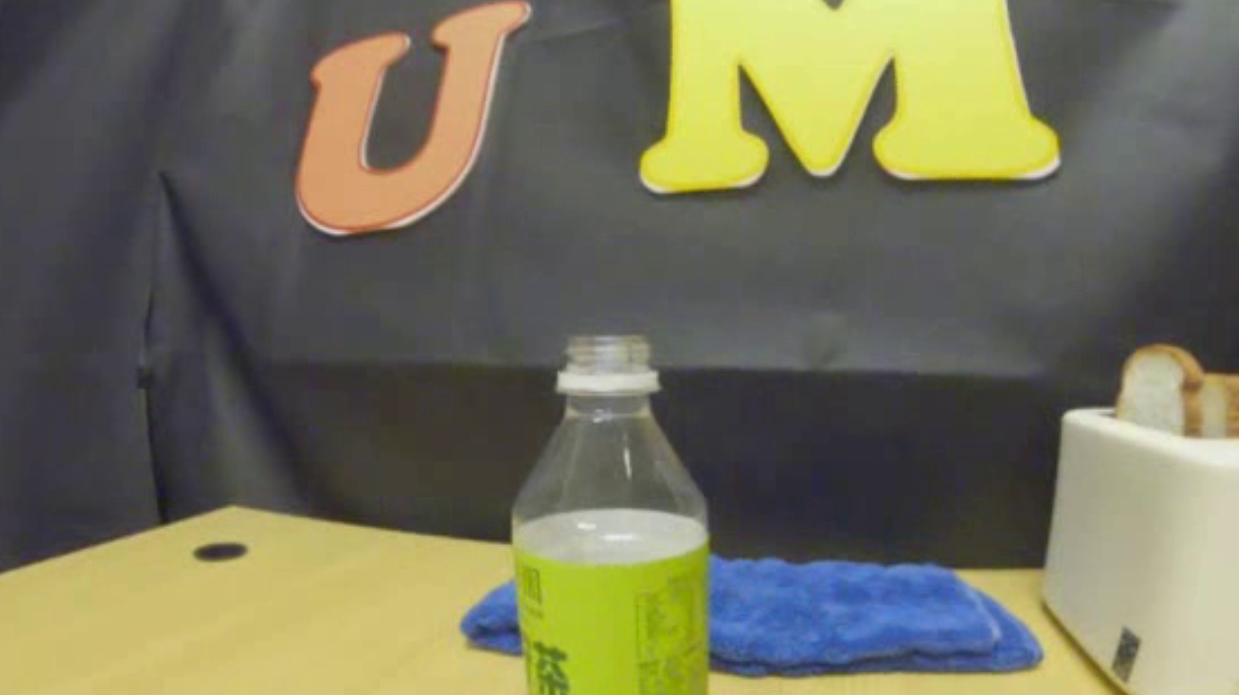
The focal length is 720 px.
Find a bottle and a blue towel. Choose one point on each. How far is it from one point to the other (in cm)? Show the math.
Bottle: pixel (608, 511), depth ≈ 21.4 cm
Blue towel: pixel (819, 617), depth ≈ 45.2 cm
Offset across the image ≈ 15.1 cm
Depth offset = 45.2 - 21.4 = 23.8 cm
Total distance = √(offset across the image² + depth offset²) = √(15.1² + 23.8²) = 28.2 cm
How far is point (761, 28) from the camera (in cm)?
57.4
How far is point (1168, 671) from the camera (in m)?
0.301
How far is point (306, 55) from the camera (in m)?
0.801
